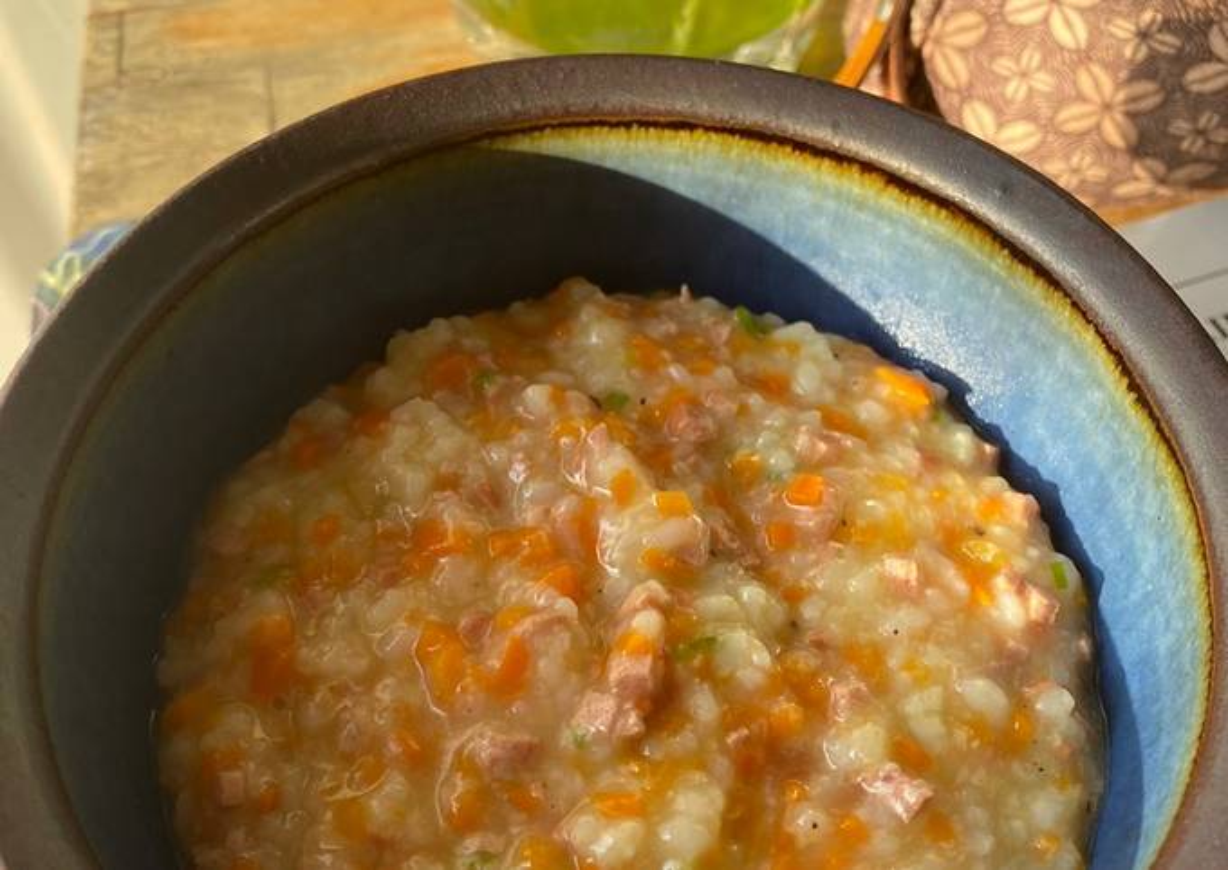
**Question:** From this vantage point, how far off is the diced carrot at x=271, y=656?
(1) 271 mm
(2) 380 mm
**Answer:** 1

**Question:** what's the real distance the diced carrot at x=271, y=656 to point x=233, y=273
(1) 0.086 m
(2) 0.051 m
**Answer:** 2

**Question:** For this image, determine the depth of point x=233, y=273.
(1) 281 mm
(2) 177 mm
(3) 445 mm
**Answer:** 1

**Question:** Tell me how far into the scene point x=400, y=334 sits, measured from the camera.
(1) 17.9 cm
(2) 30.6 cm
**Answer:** 2

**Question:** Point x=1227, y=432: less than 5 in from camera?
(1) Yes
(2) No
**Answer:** 2

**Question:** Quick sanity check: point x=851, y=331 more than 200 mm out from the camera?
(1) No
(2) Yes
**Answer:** 2

